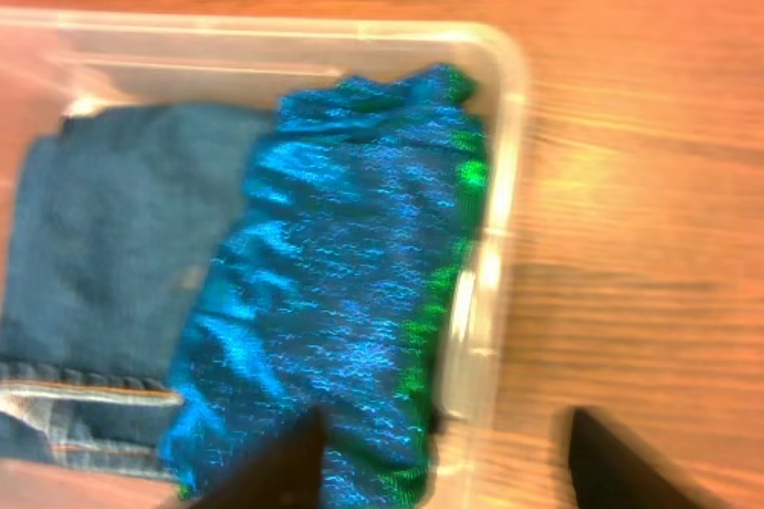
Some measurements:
> To center the container at (54, 64) on the gripper's axis, what sideways and vertical motion is required?
left by 25.5 cm and up by 4.7 cm
> Tell me how far the end effector's fingertips are from the sparkly cloth at (315, 324).
16.4 cm
> What forward advance puts the fingertips level with the container at (54, 64)?
26.5 cm
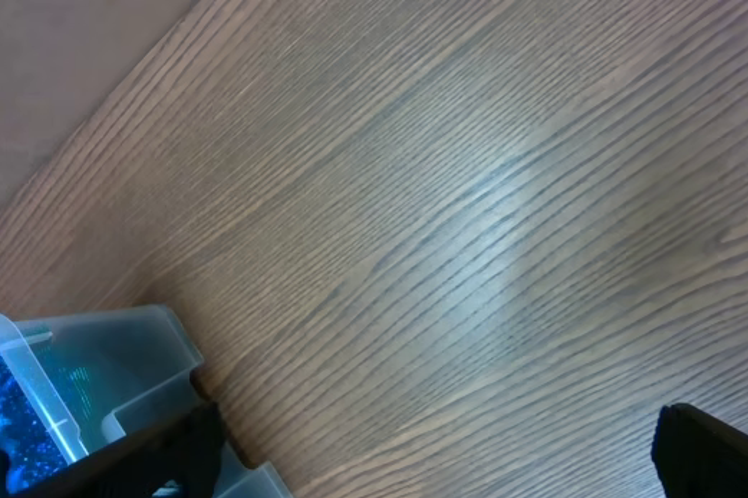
> To center the sparkly cloth at (19, 435) on the gripper's axis, what sideways and vertical motion is required?
left by 27.6 cm and down by 16.2 cm
> Tell me how far the end effector's fingertips are from the container at (102, 365).
34.0 cm
> What forward advance puts the fingertips level with the sparkly cloth at (19, 435)?
15.3 cm
